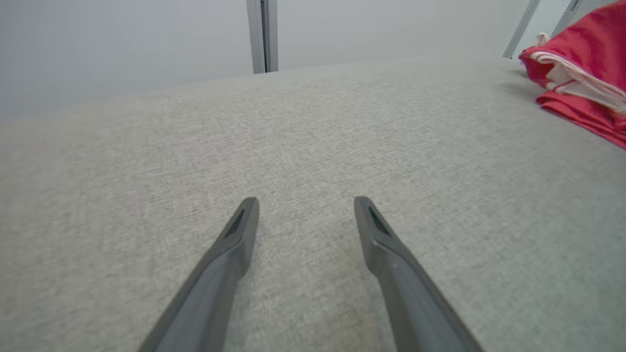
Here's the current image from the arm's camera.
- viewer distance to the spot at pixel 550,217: 5 in.
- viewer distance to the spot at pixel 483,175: 6 in.
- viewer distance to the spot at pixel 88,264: 4 in.
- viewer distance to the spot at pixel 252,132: 7 in.
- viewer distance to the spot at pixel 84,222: 4 in.
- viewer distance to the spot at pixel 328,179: 5 in.
